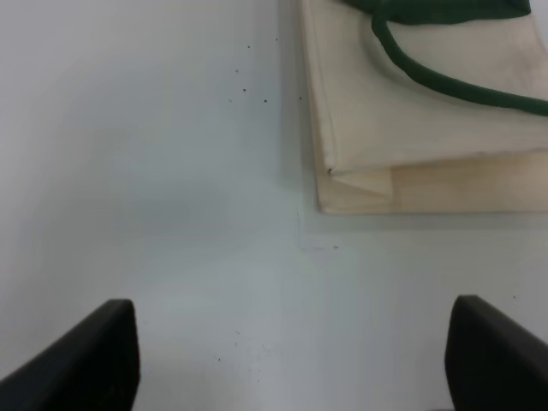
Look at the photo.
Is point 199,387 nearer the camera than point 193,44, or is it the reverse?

point 199,387

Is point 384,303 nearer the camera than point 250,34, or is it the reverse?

point 384,303

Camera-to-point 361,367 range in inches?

14.4 inches

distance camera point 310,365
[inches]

14.4 inches

